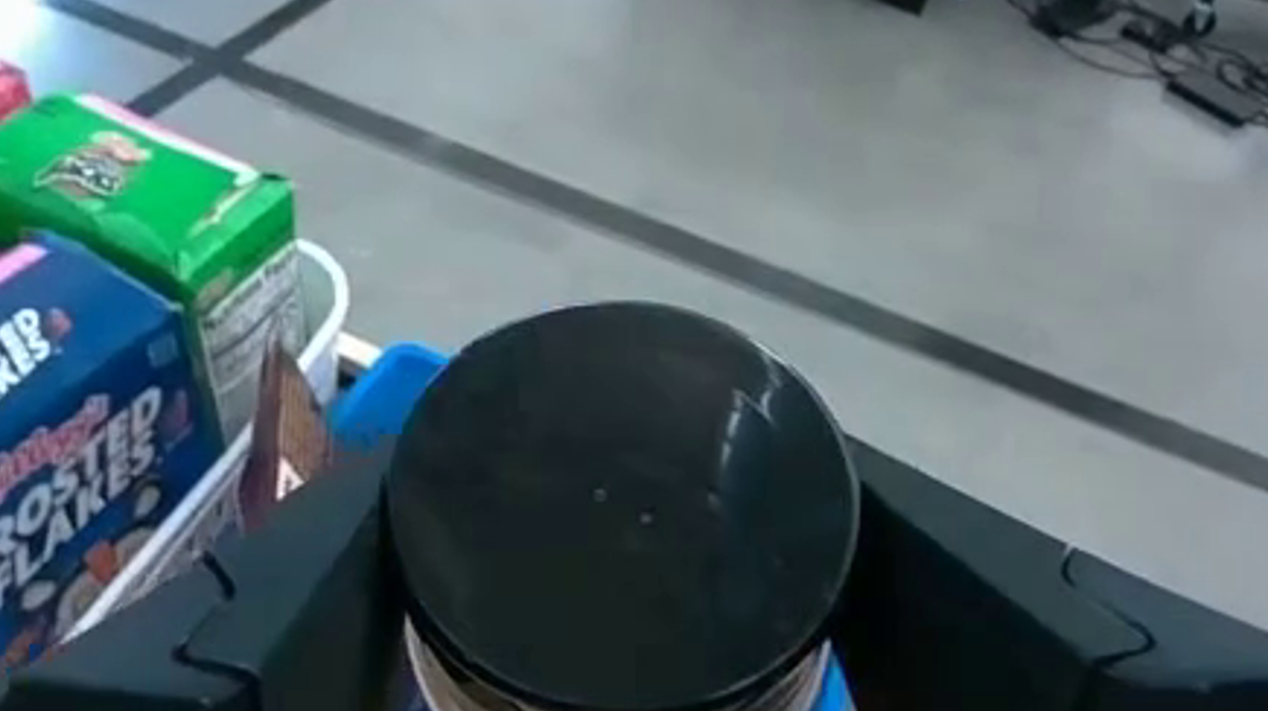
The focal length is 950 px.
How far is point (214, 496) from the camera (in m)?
0.220
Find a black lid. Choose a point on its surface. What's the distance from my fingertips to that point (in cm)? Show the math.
Where the fingertips would meet: pixel (630, 483), depth ~ 10.9 cm
Black lid: pixel (616, 505), depth ~ 8.6 cm
Forward = object depth - fingertip depth = 8.6 - 10.9 = -2.3 cm
Right of the fingertips ~ -0.3 cm
Down from the fingertips ~ -0.2 cm
Distance = sqrt(forward**2 + right**2 + down**2) = sqrt((-2.3)**2 + (-0.3)**2 + (-0.2)**2) = 2.3 cm
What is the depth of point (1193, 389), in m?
1.560
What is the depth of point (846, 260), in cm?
171.6
